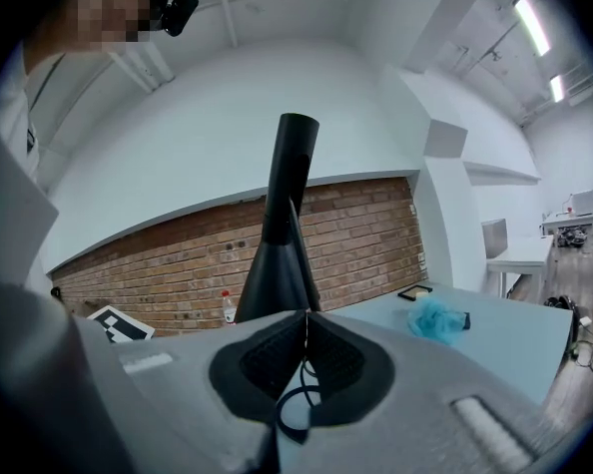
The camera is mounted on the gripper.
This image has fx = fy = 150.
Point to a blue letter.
I can't tell, because I don't see any blue letter.
Point to a lamp, then give the depth in centimeters.
280,246, 19 cm
